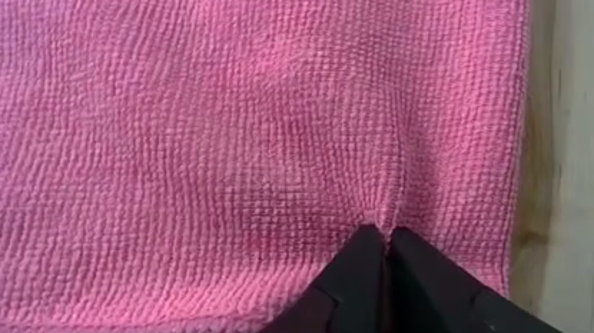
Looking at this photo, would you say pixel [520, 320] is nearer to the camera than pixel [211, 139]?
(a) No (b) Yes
(b)
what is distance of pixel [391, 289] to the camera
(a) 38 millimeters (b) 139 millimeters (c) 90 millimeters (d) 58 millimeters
(c)
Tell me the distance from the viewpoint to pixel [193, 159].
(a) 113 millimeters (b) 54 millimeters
(a)
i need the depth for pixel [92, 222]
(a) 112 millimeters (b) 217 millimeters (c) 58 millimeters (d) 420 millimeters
(a)
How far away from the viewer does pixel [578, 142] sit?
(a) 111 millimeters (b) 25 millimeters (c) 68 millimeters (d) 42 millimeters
(a)
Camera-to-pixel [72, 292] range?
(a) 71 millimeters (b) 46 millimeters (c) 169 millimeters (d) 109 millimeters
(d)
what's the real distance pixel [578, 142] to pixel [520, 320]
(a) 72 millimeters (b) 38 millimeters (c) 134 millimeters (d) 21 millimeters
(a)
